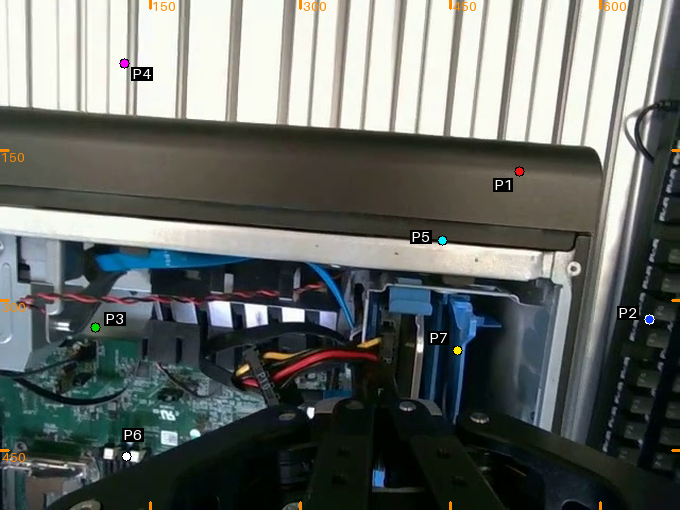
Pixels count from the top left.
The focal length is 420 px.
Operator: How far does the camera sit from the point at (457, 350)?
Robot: 0.195 metres
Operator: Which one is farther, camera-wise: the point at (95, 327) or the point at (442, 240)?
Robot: the point at (95, 327)
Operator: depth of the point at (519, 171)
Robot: 0.143 metres
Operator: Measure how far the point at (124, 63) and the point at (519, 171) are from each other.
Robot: 0.312 metres
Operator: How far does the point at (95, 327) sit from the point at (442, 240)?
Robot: 0.308 metres
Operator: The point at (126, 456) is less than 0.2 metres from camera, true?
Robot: no
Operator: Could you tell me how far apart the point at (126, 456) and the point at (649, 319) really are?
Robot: 0.394 metres
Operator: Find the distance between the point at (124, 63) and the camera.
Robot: 0.319 metres
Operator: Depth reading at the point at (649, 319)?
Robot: 0.282 metres
